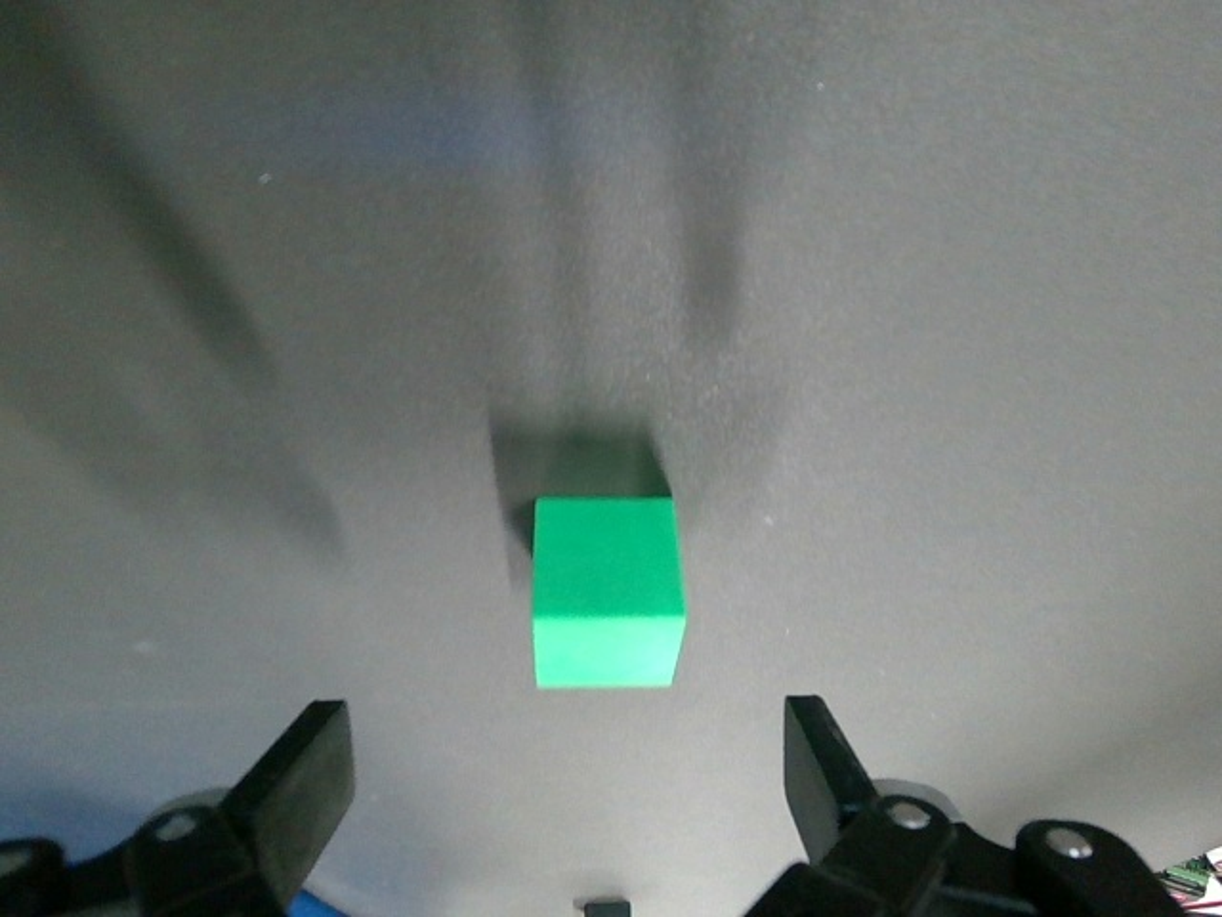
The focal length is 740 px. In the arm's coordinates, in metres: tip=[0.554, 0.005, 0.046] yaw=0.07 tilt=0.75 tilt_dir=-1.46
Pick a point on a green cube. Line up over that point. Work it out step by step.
Green cube: pixel (608, 572)
Going straight down, the gripper lands at: (569, 671)
Offset right in the picture ≈ 0.010 m
Offset up in the picture ≈ 0.021 m
Picture right, in the arm's axes = (cos(yaw), sin(yaw)) = (cos(0.07), sin(0.07)) = (0.998, 0.070)
Picture up, in the arm's axes = (-sin(yaw), cos(yaw)) = (-0.070, 0.998)
Move = offset right × picture right + offset up × picture up = 0.010 × (0.998, 0.070) + 0.021 × (-0.070, 0.998) = (0.009, 0.022) m
Goal = tip + move = (0.554, 0.005) + (0.009, 0.022) = (0.563, 0.027) m
Length of the move = √(0.009² + 0.022²) = 0.024 m
Lined up to begin with (within 0.02 m)? 0.024 ≥ 0.02, so no
